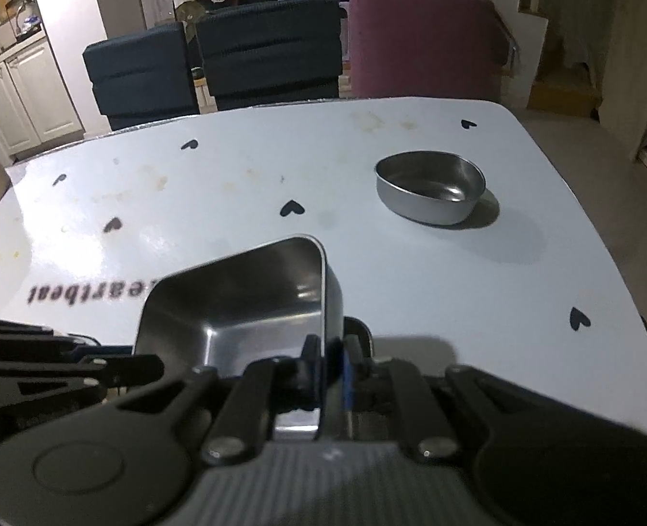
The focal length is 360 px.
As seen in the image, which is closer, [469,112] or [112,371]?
[112,371]

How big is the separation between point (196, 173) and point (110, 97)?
740 millimetres

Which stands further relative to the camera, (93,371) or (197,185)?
(197,185)

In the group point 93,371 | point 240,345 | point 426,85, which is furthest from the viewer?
point 426,85

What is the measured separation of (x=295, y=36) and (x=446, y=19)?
1.064 m

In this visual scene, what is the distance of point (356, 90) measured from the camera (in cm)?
165.7

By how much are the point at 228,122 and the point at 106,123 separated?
1.973 m

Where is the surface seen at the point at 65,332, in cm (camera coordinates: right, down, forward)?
(-30.2, 8.0, 33.8)

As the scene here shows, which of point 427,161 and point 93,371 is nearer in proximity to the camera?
point 93,371

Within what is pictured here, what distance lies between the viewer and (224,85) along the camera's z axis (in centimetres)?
90.3

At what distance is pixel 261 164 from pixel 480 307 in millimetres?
338

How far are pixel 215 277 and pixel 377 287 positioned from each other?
0.189 metres

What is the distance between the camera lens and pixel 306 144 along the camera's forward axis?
504 mm

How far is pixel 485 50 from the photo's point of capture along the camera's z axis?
154.8 centimetres

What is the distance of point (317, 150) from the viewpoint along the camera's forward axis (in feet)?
1.623

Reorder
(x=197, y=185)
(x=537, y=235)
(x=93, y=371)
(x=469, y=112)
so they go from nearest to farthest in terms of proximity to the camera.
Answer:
(x=93, y=371), (x=537, y=235), (x=197, y=185), (x=469, y=112)

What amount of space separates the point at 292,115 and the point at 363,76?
1.259 meters

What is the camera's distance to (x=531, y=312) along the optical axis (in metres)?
0.323

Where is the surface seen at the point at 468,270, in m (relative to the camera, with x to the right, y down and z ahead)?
(0.152, 0.008, 0.358)

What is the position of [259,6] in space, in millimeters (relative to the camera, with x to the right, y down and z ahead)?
(-169, -658, 748)

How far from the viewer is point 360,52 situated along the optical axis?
151.1cm

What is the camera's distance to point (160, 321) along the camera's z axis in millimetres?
210

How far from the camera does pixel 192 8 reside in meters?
1.537
